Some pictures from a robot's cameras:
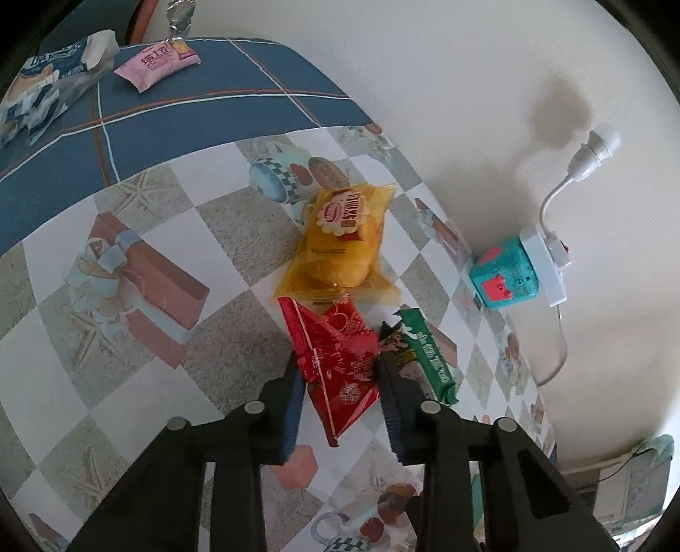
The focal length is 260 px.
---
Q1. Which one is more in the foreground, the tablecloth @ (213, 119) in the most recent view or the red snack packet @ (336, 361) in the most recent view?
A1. red snack packet

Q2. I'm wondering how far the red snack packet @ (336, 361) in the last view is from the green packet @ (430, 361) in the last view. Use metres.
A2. 0.076

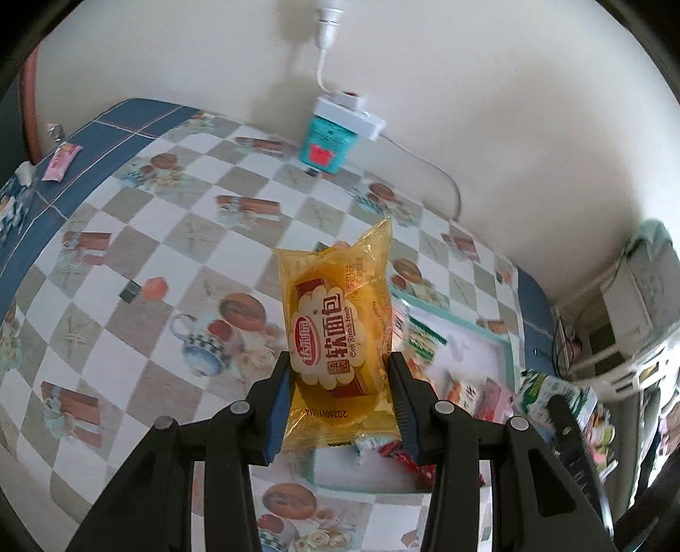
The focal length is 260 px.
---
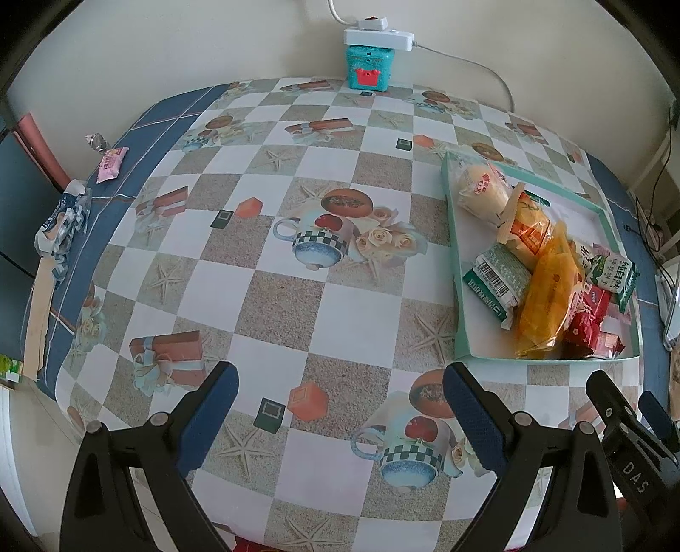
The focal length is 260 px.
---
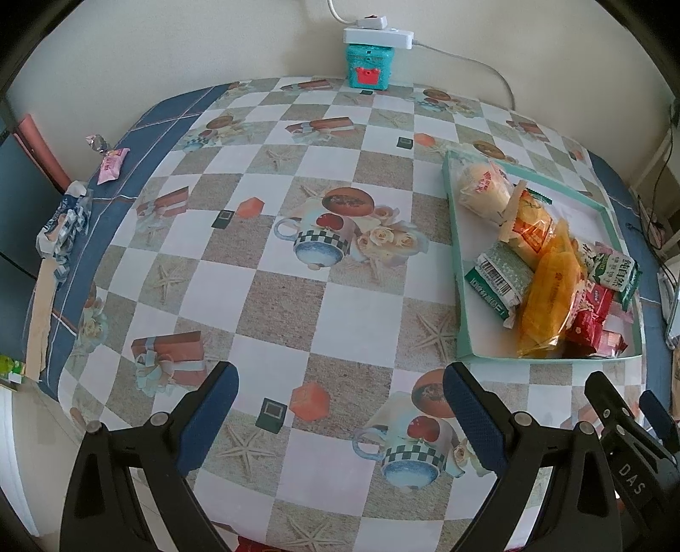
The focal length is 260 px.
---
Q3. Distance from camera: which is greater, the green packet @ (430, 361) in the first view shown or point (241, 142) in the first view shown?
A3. point (241, 142) in the first view shown

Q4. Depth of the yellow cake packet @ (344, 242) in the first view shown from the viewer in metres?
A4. 0.152

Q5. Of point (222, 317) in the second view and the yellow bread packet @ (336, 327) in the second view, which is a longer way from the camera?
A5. point (222, 317) in the second view

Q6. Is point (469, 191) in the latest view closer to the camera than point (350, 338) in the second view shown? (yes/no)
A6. no

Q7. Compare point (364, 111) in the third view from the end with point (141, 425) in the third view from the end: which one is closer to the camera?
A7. point (141, 425) in the third view from the end

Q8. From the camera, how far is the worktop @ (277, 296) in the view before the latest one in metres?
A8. 0.220

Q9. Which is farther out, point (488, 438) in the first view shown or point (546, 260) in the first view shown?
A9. point (546, 260) in the first view shown

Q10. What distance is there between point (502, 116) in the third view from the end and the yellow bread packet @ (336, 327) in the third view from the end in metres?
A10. 0.474

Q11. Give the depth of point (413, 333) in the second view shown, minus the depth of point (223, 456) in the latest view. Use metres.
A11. 0.137

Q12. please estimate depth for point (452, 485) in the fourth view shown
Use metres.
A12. 0.151

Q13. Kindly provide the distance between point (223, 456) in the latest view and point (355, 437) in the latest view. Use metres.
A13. 0.110

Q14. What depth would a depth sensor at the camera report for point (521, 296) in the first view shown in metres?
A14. 0.297

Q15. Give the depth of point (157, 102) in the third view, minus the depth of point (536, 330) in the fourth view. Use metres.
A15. 0.288

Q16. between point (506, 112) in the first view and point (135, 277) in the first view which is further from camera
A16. point (506, 112) in the first view

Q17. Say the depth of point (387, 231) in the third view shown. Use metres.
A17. 0.244

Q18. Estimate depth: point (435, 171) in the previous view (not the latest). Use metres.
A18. 0.278

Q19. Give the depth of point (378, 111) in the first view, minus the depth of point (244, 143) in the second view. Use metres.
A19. -0.055

